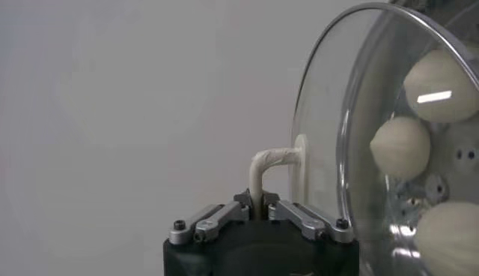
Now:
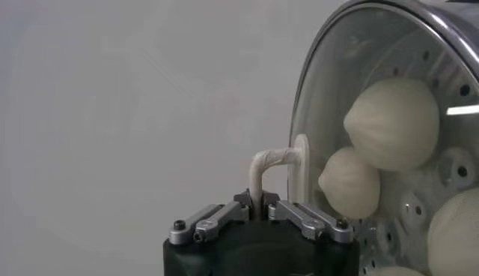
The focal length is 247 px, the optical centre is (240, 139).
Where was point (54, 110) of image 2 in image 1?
[122, 86]
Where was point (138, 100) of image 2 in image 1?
[195, 81]
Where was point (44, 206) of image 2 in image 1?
[103, 171]
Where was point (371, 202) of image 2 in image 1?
[422, 158]
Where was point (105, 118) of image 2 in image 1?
[165, 95]
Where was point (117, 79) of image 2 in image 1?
[178, 62]
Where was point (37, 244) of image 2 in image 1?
[94, 205]
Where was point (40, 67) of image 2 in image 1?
[115, 47]
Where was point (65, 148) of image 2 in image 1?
[127, 120]
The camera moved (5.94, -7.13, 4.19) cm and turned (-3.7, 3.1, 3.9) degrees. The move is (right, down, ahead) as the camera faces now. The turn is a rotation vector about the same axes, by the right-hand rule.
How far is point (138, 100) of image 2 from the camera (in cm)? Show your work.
Match in image 1: (195, 81)
Lens distortion: small
Corrected for the turn = (195, 81) rotated by (3.7, -3.1, -3.9) degrees = (176, 67)
Shift in x = 176 - 138 = 38 px
Pixels from centre = 176 - 240 = -64 px
Depth = (focal length * move right - pixels from centre * move ahead) / shift = (247 * 5.94 - (-64) * 4.19) / 38 = (1467.18 - (-268.16)) / 38 = 1735.34 / 38 = 45.7 cm
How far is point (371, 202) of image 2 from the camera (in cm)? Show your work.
Match in image 1: (422, 158)
Lens distortion: small
Corrected for the turn = (422, 158) rotated by (3.7, -3.1, -3.9) degrees = (402, 130)
Shift in y = 130 - 202 = -72 px
Pixels from centre = 130 - 139 = -9 px
Depth = (focal length * move down - pixels from centre * move ahead) / shift = (247 * (-7.13) - (-9) * 4.19) / (-72) = (-1761.11 - (-37.71)) / (-72) = -1723.4 / (-72) = 23.9 cm
